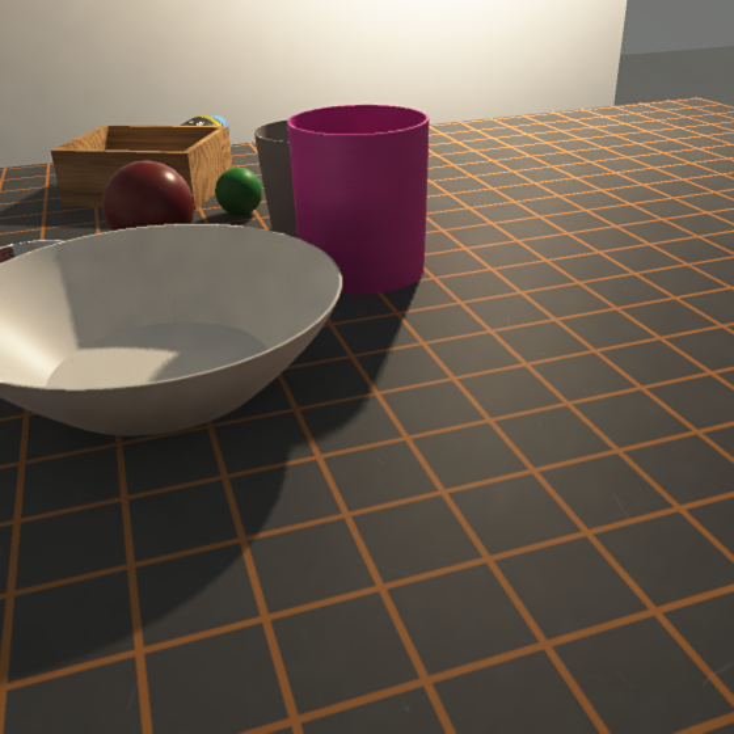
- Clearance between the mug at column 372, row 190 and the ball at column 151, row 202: 3.6 inches
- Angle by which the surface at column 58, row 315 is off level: 47°
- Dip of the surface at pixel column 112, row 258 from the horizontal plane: 54°
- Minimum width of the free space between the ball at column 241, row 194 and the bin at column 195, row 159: 1.0 inches
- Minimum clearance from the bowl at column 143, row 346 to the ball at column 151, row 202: 2.8 inches
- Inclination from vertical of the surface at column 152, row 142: 0°
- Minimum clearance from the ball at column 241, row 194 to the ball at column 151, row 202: 1.7 inches
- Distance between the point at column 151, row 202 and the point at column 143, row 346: 5.9 inches
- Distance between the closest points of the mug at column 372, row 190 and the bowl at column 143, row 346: 1.5 inches
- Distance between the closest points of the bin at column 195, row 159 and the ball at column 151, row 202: 2.3 inches
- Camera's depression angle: 29°
